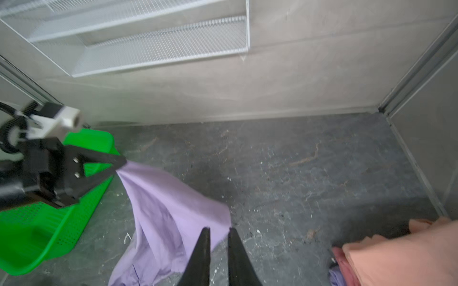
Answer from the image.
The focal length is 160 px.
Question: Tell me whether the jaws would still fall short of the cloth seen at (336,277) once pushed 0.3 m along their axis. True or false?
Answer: false

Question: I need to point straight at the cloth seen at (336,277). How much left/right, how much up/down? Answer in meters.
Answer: 0.237 m to the right, 0.280 m down

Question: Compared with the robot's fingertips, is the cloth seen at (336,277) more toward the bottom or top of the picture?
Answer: bottom

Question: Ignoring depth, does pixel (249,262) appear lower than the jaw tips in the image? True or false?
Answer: true

